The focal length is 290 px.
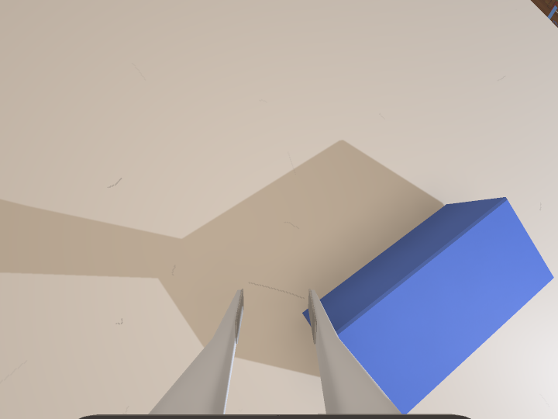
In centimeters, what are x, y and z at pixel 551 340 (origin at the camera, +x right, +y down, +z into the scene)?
(22.6, 10.8, 24.3)

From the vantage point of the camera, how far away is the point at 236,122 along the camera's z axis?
0.674 feet

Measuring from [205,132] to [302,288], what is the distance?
0.13 m

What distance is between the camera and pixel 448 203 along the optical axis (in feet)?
0.77

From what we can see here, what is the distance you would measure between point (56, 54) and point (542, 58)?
0.39 metres

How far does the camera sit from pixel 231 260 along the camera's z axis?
7.78 inches

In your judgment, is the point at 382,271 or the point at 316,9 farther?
the point at 316,9

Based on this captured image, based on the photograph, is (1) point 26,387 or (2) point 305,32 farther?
(2) point 305,32

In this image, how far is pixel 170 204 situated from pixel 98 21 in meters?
0.13

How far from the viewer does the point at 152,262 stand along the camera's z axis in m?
0.19

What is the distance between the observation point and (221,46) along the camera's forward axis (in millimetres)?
207

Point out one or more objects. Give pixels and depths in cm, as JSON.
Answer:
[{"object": "block", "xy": [436, 296], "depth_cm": 16.7}]

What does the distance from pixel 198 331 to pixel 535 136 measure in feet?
1.04

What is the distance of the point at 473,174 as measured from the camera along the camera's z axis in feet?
0.79

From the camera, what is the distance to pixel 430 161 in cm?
23.4

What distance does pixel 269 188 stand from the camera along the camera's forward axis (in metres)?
0.21

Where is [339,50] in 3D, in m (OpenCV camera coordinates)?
(0.046, -0.122, 0.225)
